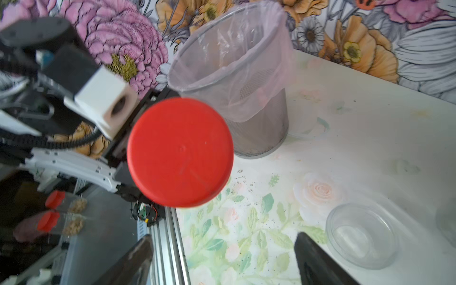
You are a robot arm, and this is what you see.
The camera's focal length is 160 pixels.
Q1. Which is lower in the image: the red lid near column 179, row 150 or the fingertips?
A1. the fingertips

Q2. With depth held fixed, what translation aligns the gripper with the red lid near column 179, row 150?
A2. 1.0 inches left and 1.8 inches up

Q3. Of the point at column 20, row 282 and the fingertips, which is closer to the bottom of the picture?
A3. the point at column 20, row 282

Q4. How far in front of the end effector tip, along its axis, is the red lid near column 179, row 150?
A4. about 0.7 inches

